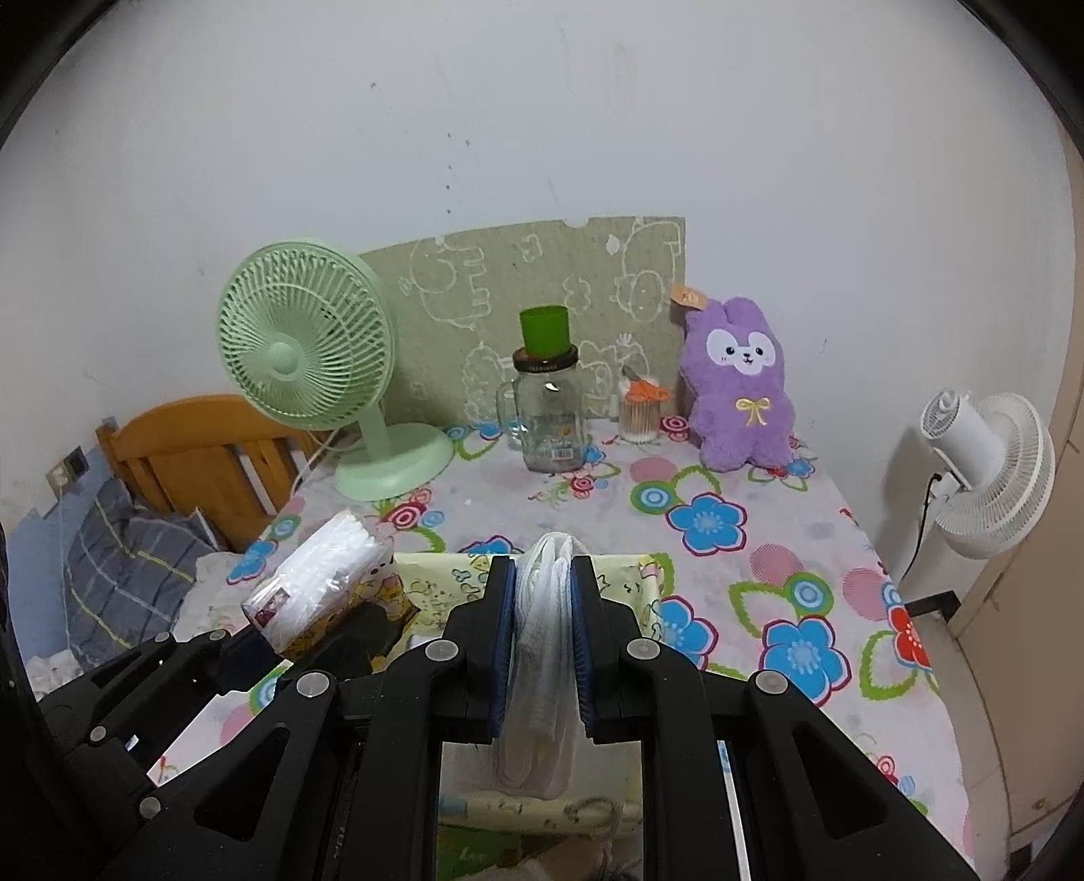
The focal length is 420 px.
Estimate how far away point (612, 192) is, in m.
0.44
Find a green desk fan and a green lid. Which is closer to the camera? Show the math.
Green desk fan: at (306, 325), depth: about 32.9 cm
Green lid: at (543, 325), depth: about 41.4 cm
Comparison: 32.9 < 41.4
Closer to the camera: green desk fan
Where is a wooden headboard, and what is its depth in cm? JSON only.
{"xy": [201, 460], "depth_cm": 70.1}
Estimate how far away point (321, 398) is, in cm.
38.2
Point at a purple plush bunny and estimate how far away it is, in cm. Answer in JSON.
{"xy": [732, 359], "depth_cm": 43.8}
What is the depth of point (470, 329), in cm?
55.6
